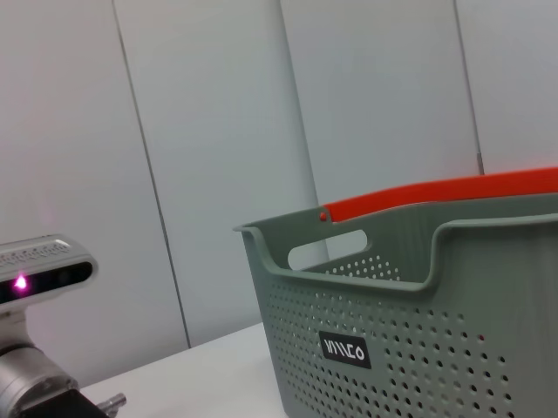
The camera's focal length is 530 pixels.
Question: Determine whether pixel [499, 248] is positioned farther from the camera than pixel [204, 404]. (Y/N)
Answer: N.

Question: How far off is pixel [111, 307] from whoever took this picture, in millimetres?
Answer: ~813mm.

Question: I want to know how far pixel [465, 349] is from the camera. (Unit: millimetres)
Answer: ~295mm.

